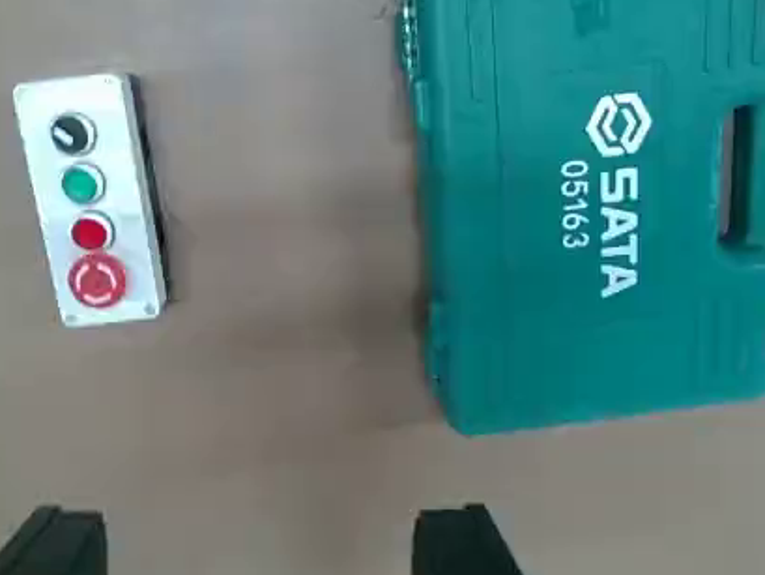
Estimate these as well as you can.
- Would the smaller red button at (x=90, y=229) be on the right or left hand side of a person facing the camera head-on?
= right
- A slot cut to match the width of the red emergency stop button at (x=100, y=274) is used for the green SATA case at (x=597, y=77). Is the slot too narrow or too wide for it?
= too narrow
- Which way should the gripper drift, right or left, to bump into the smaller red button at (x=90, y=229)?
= left
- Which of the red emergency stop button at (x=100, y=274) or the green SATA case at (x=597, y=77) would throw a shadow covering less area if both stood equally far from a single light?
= the red emergency stop button
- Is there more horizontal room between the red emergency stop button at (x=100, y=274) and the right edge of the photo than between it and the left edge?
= yes
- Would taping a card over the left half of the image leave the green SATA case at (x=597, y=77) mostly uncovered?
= yes
